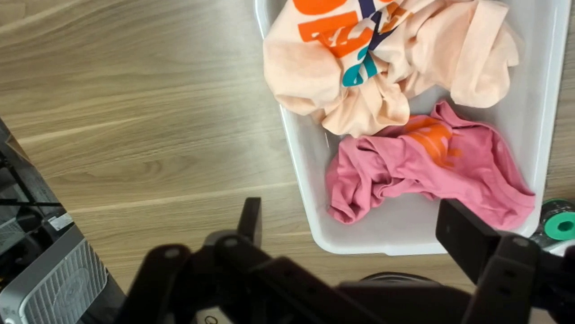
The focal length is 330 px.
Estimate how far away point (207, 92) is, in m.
0.49
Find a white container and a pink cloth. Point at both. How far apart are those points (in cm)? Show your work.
White container: pixel (394, 232), depth ≈ 45.9 cm
Pink cloth: pixel (440, 156), depth ≈ 41.9 cm
Gap across the image ≈ 11.4 cm
Depth gap = 45.9 - 41.9 = 4.0 cm
Distance = sqrt(gap across the image^2 + depth gap^2) = sqrt(11.4^2 + 4.0^2) = 12.1 cm
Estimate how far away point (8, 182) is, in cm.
174.9
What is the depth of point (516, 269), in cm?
9.3
